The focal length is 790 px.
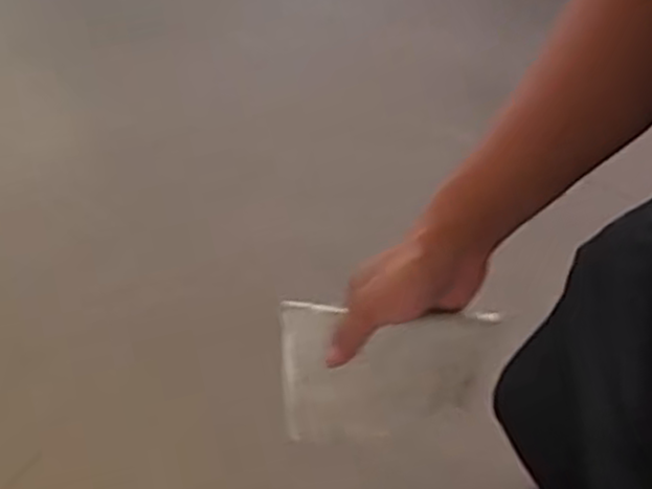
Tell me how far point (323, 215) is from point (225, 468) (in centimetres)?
113.2

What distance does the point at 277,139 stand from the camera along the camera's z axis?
2.44 metres

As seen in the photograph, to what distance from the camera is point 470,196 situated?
1.751 feet

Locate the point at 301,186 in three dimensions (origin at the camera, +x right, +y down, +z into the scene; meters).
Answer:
(-0.075, -0.177, 2.422)

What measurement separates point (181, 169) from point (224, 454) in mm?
1095

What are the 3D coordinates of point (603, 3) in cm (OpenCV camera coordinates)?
(16.5, -14.4, 48.7)

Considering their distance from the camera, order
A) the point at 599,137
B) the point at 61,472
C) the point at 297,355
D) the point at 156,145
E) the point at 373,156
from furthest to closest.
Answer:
the point at 373,156 → the point at 156,145 → the point at 61,472 → the point at 297,355 → the point at 599,137

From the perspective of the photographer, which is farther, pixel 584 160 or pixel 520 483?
pixel 520 483

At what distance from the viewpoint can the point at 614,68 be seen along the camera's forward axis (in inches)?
19.78

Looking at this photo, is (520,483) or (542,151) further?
(520,483)

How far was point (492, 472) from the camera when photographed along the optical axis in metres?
1.37

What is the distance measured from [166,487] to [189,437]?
93mm

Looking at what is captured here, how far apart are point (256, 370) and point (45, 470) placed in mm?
404

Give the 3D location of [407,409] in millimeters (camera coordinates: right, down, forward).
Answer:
(64, 131, 639)

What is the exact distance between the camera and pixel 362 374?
619 mm

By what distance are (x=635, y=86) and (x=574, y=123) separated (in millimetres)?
41

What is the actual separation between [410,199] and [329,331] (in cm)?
196.6

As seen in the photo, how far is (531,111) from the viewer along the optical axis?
51.8 cm

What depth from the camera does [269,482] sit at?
138.9 cm

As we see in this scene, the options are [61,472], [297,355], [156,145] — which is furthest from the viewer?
[156,145]

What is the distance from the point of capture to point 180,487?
4.470 feet

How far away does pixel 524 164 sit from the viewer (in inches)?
20.87

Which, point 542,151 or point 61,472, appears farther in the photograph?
point 61,472
